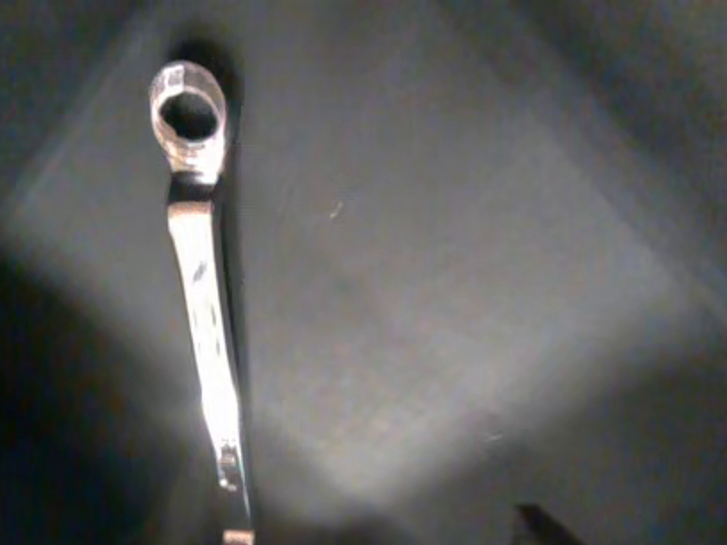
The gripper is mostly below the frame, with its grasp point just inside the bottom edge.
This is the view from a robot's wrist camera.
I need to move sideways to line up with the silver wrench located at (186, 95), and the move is 39 mm to the left.
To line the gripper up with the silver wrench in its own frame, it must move 63 mm up.
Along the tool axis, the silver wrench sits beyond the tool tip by 72 mm.
